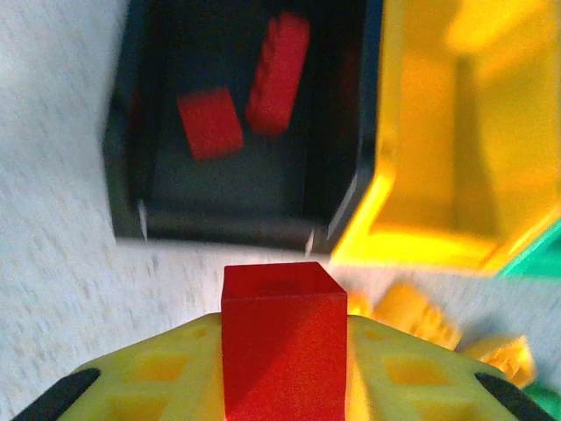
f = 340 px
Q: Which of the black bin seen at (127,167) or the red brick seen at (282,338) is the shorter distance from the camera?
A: I'd say the red brick.
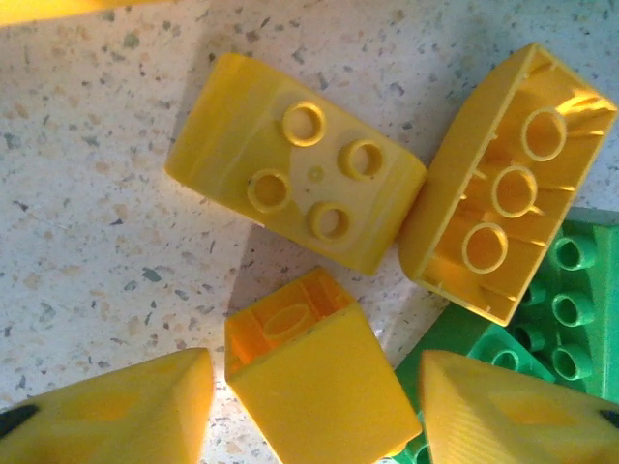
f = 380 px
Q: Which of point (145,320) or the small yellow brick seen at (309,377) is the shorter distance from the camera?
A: I'd say the small yellow brick seen at (309,377).
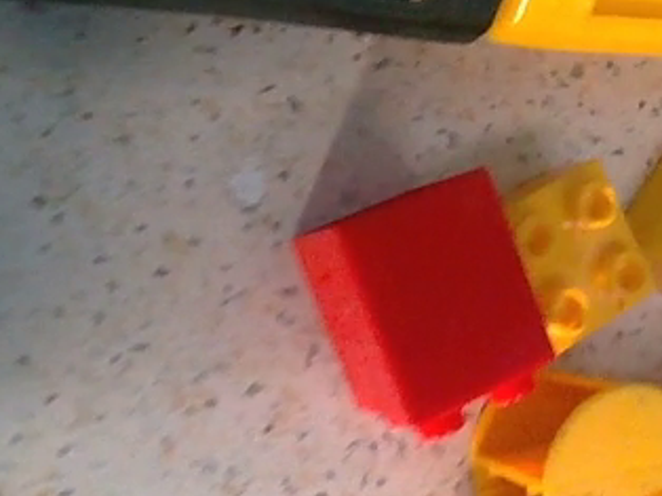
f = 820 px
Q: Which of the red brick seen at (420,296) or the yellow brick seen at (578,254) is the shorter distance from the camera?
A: I'd say the red brick.
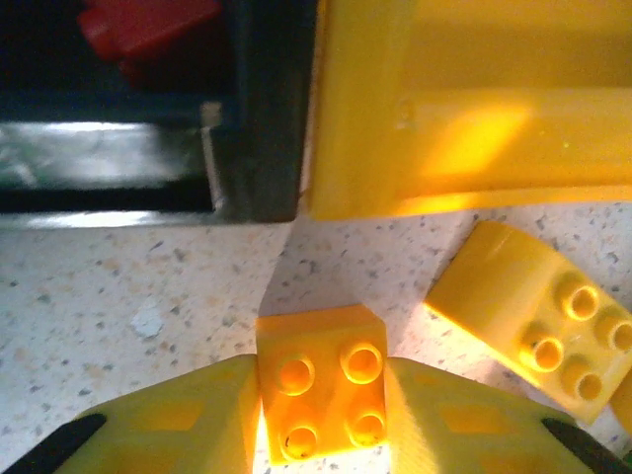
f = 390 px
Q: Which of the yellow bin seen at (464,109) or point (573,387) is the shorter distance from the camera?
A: I'd say the yellow bin seen at (464,109).
